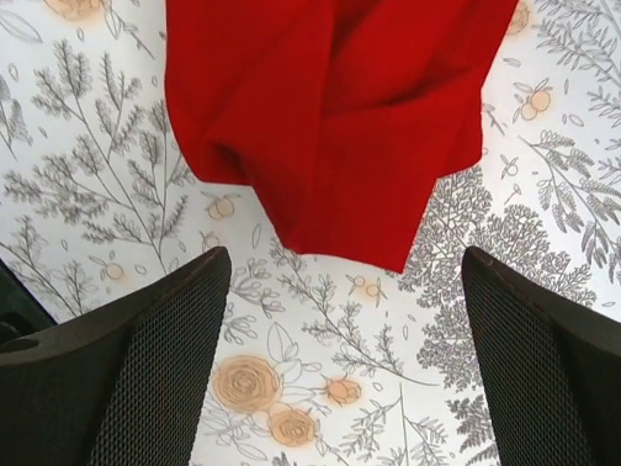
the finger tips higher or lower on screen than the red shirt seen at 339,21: lower
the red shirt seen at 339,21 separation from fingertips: 11.3 centimeters
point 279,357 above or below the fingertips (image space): below
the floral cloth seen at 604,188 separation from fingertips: 17.2 centimeters
